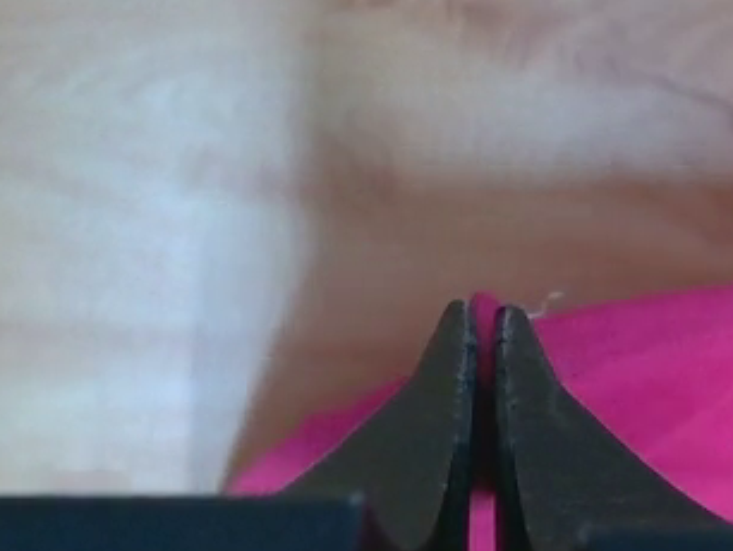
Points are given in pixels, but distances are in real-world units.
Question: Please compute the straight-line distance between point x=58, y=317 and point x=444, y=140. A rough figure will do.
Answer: approx. 85 mm

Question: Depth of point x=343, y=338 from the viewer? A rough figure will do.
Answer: approx. 201 mm

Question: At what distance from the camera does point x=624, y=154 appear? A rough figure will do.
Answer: approx. 189 mm

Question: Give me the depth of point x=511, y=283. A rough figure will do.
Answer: approx. 198 mm

